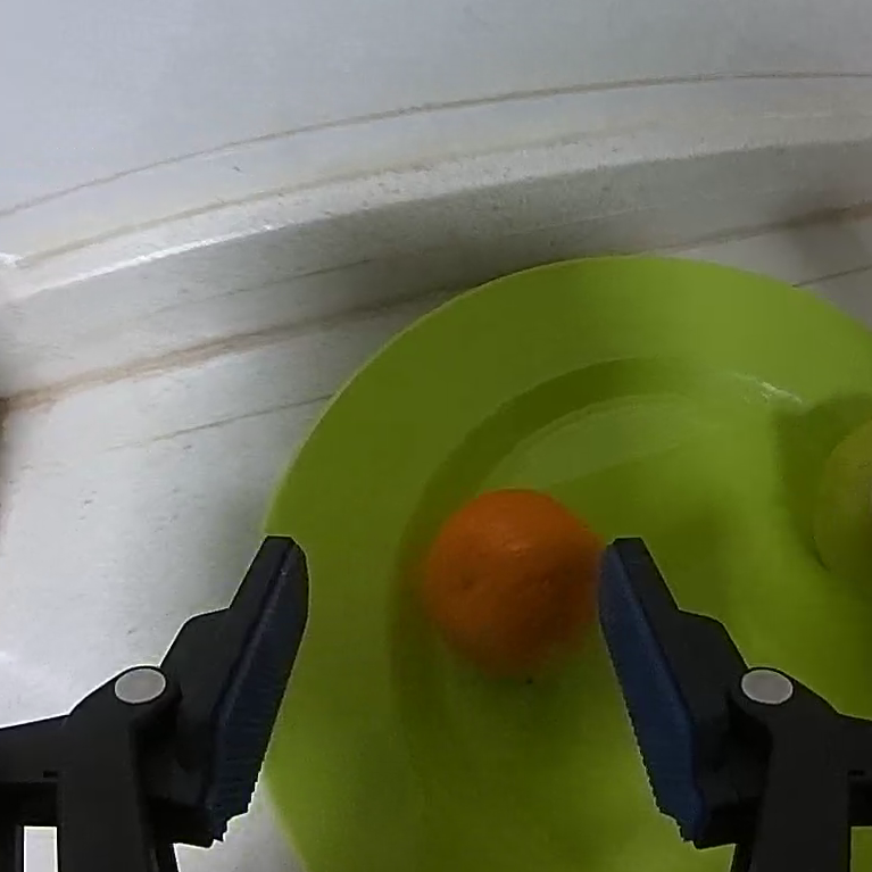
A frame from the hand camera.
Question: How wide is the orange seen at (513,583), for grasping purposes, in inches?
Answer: 1.5

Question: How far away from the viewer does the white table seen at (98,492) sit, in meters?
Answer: 0.187

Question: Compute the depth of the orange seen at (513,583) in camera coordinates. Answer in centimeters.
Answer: 13.6

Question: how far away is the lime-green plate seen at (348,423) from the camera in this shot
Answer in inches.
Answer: 7.0

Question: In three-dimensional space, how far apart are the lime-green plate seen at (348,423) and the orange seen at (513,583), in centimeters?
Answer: 6.4

